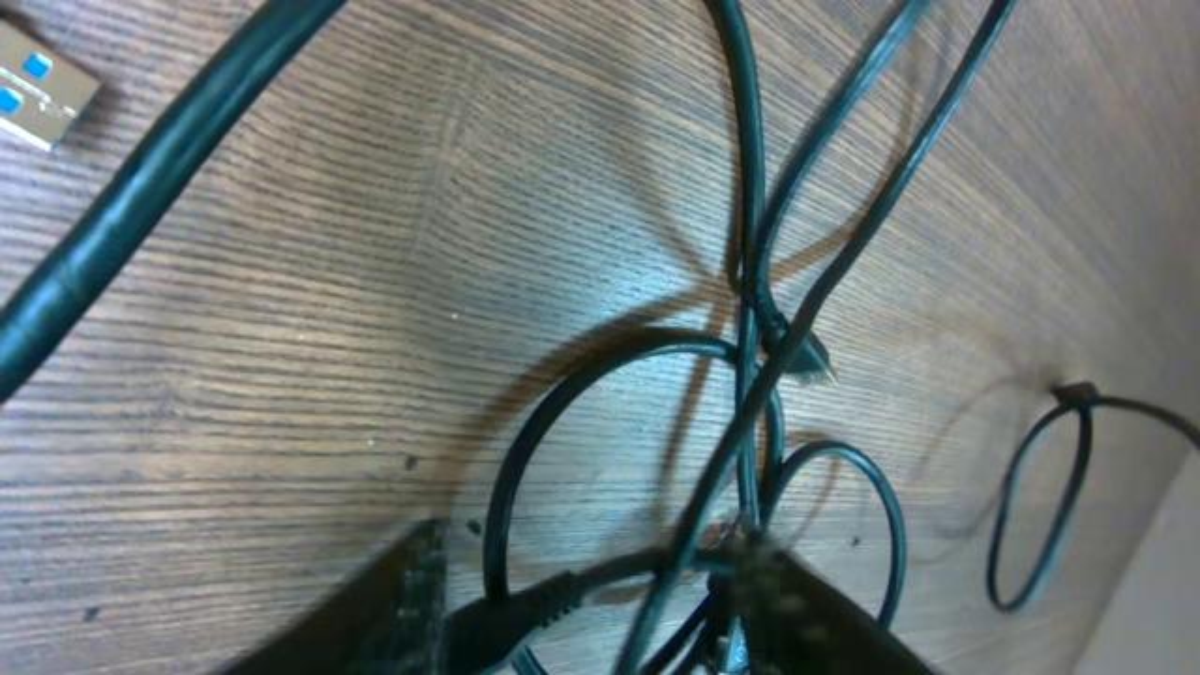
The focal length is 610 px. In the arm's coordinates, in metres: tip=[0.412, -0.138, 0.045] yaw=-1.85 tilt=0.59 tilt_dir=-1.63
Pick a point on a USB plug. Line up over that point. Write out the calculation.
USB plug: at (47, 90)
Going straight down, the gripper lands at: (458, 413)
Gap right in the picture ≈ -0.059 m
Gap up in the picture ≈ 0.068 m
Picture right, in the arm's axes = (cos(yaw), sin(yaw)) = (cos(-1.85), sin(-1.85)) = (-0.276, -0.961)
Picture up, in the arm's axes = (-sin(yaw), cos(yaw)) = (0.961, -0.276)
Move = gap right * picture right + gap up * picture up = -0.059 * (-0.276, -0.961) + 0.068 * (0.961, -0.276) = (0.082, 0.038) m
New position = tip + move = (0.412, -0.138) + (0.082, 0.038) = (0.494, -0.100) m
Length of the move = sqrt(0.082^2 + 0.038^2) = 0.090 m
Already lined up (within 0.02 m)? 0.090 >= 0.02, so no
